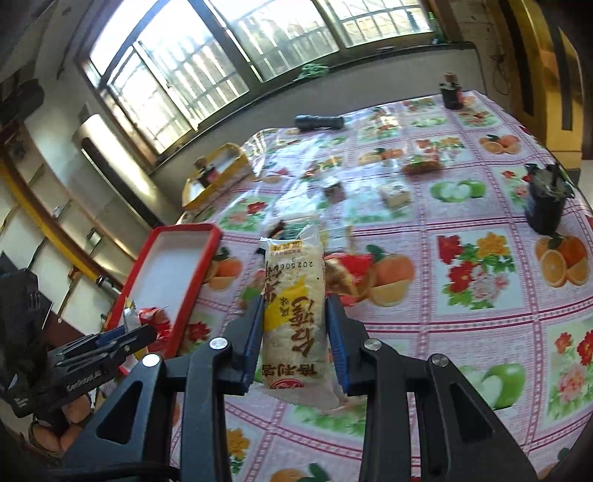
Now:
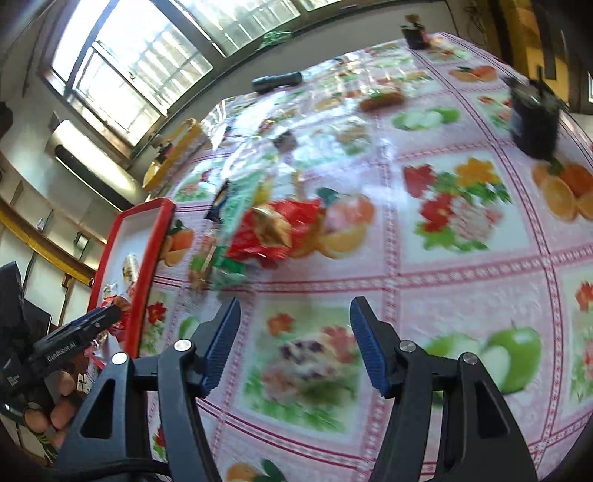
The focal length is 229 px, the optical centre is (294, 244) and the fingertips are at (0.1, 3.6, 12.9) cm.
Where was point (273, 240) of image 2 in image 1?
[340, 289]
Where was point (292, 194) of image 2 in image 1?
[346, 247]
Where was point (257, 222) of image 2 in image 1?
[324, 271]
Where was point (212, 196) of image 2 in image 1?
[260, 231]
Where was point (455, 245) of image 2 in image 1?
[471, 303]
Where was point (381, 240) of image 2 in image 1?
[418, 295]
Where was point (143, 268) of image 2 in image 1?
[189, 290]
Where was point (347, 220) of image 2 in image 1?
[392, 276]
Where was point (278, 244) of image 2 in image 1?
[343, 292]
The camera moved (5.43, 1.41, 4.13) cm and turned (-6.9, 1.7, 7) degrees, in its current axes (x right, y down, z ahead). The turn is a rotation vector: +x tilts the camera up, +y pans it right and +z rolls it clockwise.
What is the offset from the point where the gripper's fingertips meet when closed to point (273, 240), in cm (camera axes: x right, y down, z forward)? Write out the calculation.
Same point in image 1: (340, 289)
Lens distortion: small
Corrected for the turn = (340, 289) rotated by (6.9, -1.7, -7) degrees = (336, 255)
Disparity in x = 336 - 273 = 63 px
Pixels from centre = 336 - 294 = 42 px
Depth = (focal length * move right - pixels from centre * move ahead) / disparity = (229 * 5.43 - 42 * 4.13) / 63 = (1243.47 - 173.46) / 63 = 1070.01 / 63 = 17.0 cm
Right of the camera = (x - centre x) * depth / focal length = (273 - 294) * 17.0 / 229 = -1.6 cm
Down from the camera = (y - centre y) * depth / focal length = (240 - 244) * 17.0 / 229 = -0.3 cm
From the fingertips = (right, down, depth) - fingertips = (-1.6, -0.3, 17.0) - (0.1, 3.6, 12.9) = (-1.7, -3.9, 4.1) cm
Between the fingers? no
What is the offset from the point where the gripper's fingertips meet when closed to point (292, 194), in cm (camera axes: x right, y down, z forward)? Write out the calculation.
Same point in image 1: (346, 247)
Lens distortion: small
Corrected for the turn = (346, 247) rotated by (6.9, -1.7, -7) degrees = (338, 213)
Disparity in x = 338 - 292 = 46 px
Pixels from centre = 338 - 294 = 44 px
Depth = (focal length * move right - pixels from centre * move ahead) / disparity = (229 * 5.43 - 44 * 4.13) / 46 = (1243.47 - 181.72) / 46 = 1061.75 / 46 = 23.1 cm
Right of the camera = (x - centre x) * depth / focal length = (292 - 294) * 23.1 / 229 = -0.2 cm
Down from the camera = (y - centre y) * depth / focal length = (194 - 244) * 23.1 / 229 = -5.0 cm
From the fingertips = (right, down, depth) - fingertips = (-0.2, -5.0, 23.1) - (0.1, 3.6, 12.9) = (-0.3, -8.6, 10.2) cm
Between the fingers? no
